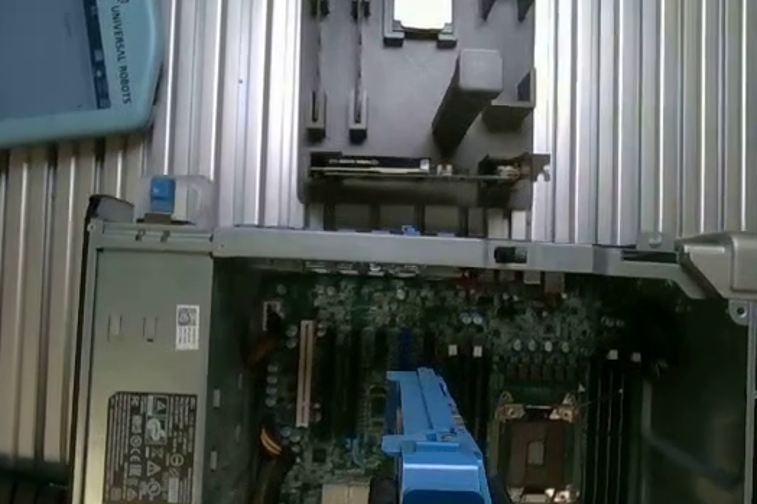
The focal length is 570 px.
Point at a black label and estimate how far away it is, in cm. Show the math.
Pixel: (150, 426)
Edges: (105, 446), (192, 452)
Size in pixels = sqrt((192 - 105)^2 + (452 - 446)^2) = 87 px
True size ≈ 5.0 cm
Distance = focal length * true size / size in pixels = 570 * 5.0 / 87 = 32.8 cm
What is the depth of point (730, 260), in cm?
34.5
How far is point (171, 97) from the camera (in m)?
0.490
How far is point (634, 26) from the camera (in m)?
0.520
